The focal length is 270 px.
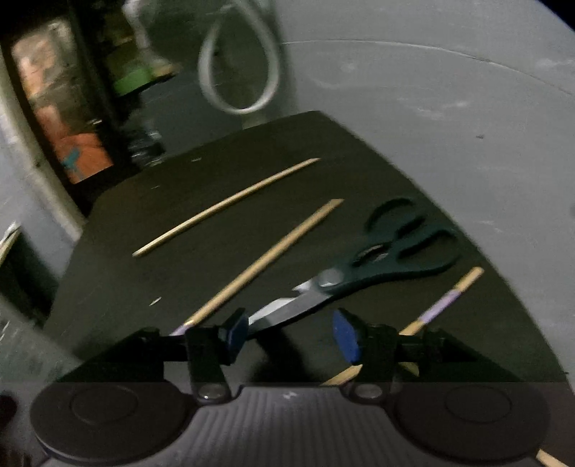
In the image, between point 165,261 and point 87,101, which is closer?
point 165,261

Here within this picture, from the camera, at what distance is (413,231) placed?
0.21 metres

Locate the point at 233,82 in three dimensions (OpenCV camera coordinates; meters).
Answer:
(-0.159, -0.466, 0.620)

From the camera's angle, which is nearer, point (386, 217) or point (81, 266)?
point (386, 217)

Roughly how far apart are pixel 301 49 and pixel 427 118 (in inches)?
14.35

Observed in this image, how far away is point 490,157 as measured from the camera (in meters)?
0.14

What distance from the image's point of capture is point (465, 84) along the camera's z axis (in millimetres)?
131

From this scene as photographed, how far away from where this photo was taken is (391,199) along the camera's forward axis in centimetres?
25.2

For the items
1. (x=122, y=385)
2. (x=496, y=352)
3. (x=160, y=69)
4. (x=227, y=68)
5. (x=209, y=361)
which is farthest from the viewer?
(x=160, y=69)

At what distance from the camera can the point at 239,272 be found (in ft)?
0.75

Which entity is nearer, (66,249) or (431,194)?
(431,194)

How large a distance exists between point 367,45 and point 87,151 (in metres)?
1.74

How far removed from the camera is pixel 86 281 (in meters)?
0.27

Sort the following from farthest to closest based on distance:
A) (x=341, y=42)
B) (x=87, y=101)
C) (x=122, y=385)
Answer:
(x=87, y=101)
(x=341, y=42)
(x=122, y=385)

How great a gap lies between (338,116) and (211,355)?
0.43 m

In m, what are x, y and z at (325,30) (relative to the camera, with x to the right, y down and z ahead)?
(0.050, -0.320, 0.287)

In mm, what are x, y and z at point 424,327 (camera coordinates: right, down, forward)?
(89, 50, 157)

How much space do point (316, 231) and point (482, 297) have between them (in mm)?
154

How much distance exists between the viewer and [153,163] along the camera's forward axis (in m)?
1.48

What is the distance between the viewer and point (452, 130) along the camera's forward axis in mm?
171

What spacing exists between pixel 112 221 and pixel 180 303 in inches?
10.15

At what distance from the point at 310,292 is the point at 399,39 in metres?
0.24

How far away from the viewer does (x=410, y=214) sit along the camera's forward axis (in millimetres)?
225
